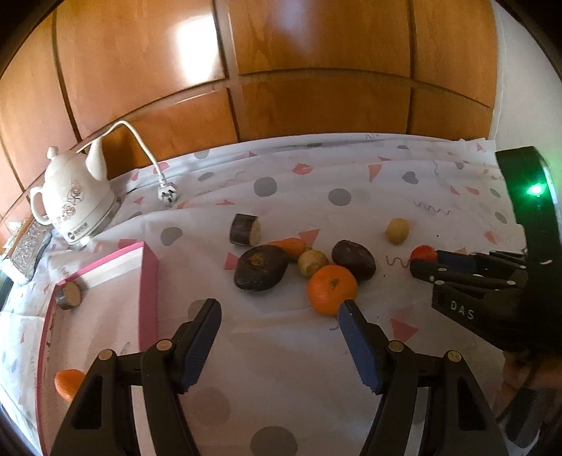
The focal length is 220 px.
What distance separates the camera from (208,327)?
0.311 feet

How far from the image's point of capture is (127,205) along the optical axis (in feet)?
1.089

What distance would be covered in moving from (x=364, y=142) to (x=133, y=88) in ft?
1.579

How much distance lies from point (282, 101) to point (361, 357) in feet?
1.364

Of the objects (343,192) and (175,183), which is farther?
(175,183)

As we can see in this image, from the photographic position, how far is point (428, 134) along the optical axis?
393 millimetres

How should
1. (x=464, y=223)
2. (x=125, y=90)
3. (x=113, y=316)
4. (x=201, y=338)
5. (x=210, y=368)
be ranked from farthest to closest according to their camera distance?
(x=125, y=90)
(x=464, y=223)
(x=113, y=316)
(x=210, y=368)
(x=201, y=338)

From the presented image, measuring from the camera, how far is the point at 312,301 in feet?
0.516

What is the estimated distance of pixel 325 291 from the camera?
5.88 inches

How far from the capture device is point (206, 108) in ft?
1.088

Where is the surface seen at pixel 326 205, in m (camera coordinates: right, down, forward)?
(0.059, -0.049, 0.263)

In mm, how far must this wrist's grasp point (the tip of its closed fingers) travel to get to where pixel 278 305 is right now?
46

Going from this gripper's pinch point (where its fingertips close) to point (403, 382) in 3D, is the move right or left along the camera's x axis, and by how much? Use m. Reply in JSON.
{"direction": "right", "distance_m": 0.041}

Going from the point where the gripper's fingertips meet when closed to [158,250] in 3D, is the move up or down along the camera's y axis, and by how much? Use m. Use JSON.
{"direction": "up", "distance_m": 0.027}

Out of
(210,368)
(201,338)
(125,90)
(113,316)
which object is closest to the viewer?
(201,338)

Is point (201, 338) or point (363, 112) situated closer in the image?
point (201, 338)

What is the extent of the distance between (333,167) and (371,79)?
0.823ft

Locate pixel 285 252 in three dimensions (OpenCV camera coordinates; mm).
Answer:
(5, 7, 185)

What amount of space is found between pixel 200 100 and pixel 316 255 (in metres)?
0.358

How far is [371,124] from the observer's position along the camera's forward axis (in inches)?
15.12

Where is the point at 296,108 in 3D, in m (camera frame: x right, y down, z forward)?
(0.034, -0.262, 0.356)

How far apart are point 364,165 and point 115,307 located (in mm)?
369

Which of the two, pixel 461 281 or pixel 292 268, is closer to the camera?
pixel 461 281

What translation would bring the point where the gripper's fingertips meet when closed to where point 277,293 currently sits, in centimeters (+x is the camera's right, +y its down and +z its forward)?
(-0.1, 0.8, 5.1)

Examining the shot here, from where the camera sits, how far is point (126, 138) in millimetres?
328

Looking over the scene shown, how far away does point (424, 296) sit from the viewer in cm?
16.2

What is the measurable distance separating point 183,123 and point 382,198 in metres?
0.378
